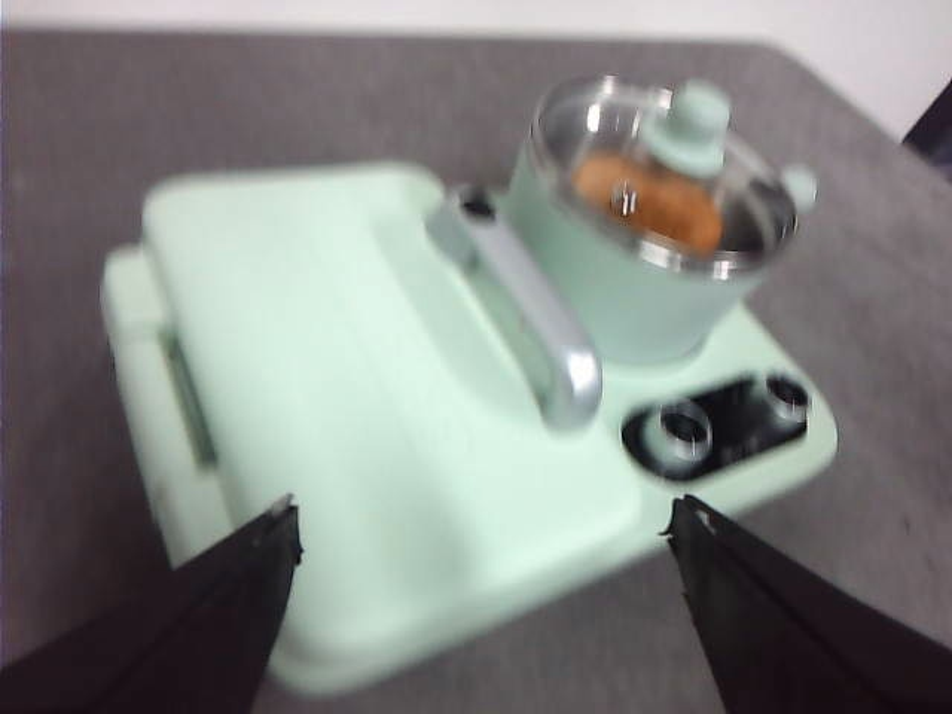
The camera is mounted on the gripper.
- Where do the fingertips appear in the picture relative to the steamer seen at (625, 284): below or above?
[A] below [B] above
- A
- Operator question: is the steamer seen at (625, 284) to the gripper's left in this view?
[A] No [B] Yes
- A
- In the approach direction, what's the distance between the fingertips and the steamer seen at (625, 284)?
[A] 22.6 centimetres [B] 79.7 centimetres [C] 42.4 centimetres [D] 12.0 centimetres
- A
